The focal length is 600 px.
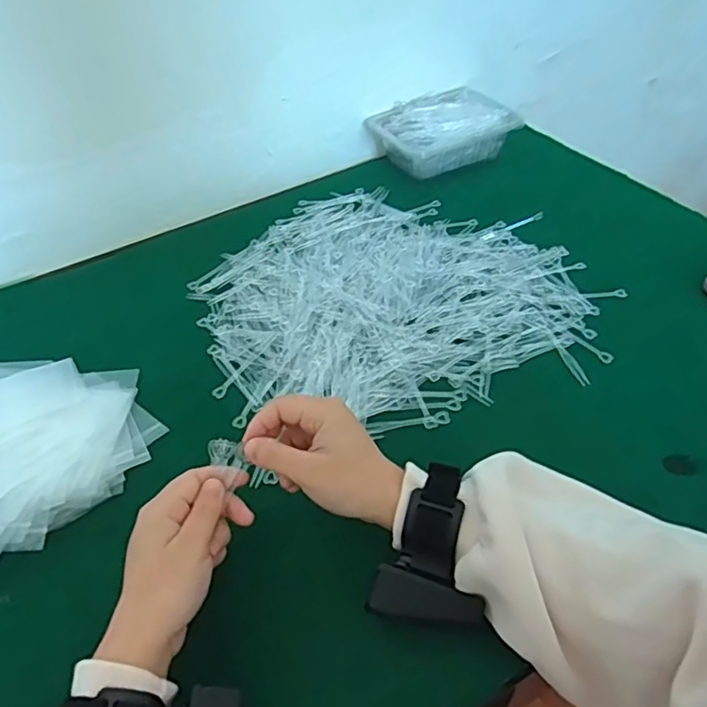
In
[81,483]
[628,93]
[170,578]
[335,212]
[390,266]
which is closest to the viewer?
[170,578]

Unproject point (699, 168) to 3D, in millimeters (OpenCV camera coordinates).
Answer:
(738, -395, 1296)

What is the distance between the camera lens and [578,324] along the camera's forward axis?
23.16 inches

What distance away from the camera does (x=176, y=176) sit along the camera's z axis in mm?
754

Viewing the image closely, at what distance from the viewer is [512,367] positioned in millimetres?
558

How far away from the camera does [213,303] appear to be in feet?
2.108

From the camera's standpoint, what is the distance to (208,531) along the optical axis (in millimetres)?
399

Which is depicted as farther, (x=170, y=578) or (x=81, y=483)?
(x=81, y=483)

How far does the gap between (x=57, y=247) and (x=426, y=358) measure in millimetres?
474

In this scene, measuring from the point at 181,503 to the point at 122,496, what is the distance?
11.4cm

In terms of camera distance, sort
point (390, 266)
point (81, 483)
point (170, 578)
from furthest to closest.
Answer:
1. point (390, 266)
2. point (81, 483)
3. point (170, 578)

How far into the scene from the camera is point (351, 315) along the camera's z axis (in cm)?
60.5

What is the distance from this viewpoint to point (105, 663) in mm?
338

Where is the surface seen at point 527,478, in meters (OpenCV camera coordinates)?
(0.118, 0.085, 0.415)

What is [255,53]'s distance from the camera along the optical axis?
28.31 inches

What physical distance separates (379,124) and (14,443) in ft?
1.891

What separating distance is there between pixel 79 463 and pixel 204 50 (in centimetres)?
51.4

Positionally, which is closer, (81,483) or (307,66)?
(81,483)

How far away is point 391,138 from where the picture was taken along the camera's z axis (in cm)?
77.3

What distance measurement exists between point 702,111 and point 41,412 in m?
1.305

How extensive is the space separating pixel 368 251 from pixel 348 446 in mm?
317

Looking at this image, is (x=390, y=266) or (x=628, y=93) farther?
(x=628, y=93)

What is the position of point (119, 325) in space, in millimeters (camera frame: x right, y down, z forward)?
(-244, -29, 623)
